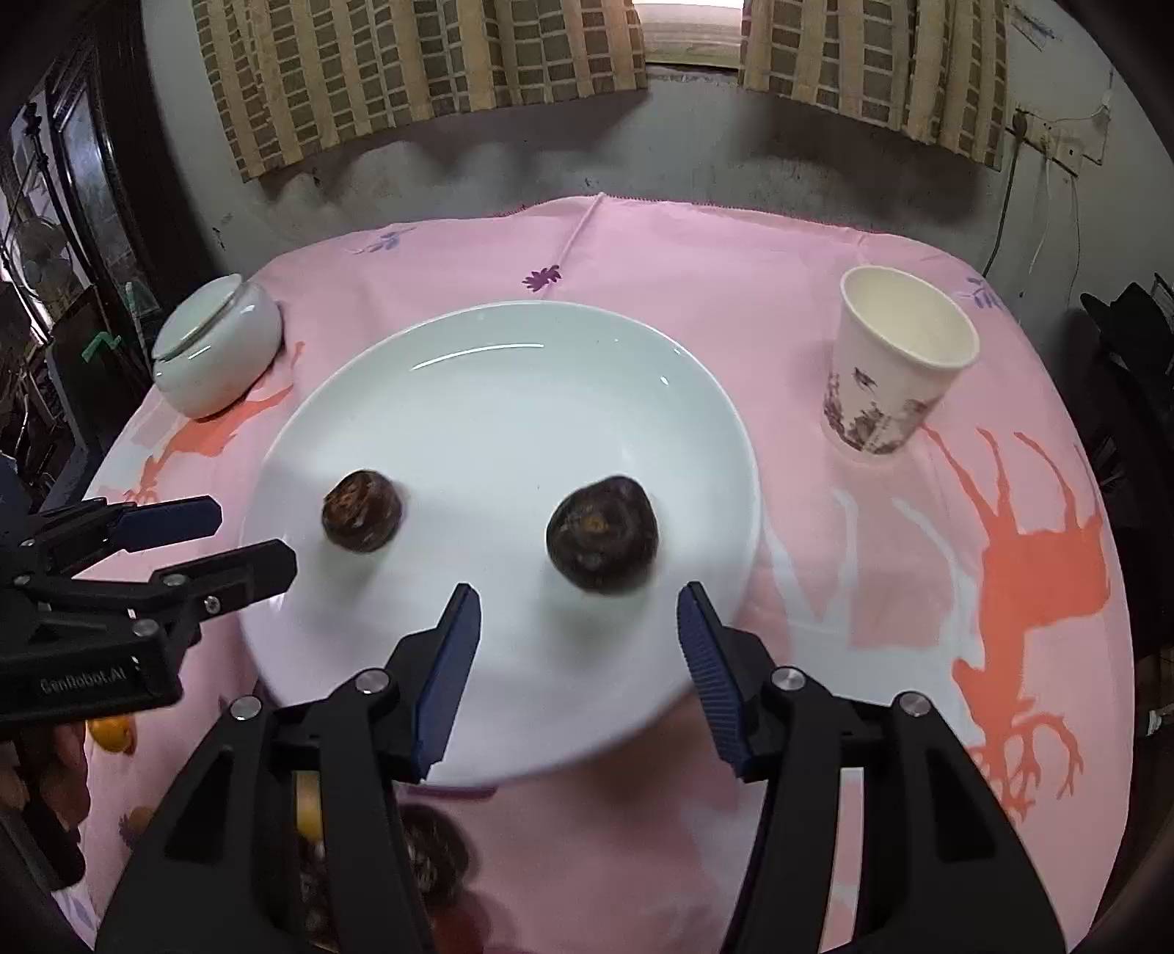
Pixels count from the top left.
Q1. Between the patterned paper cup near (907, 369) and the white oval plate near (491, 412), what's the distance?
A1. 20.9 centimetres

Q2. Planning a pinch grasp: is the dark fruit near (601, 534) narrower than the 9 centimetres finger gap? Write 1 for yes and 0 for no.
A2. 1

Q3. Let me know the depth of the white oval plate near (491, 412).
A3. 24.6 centimetres

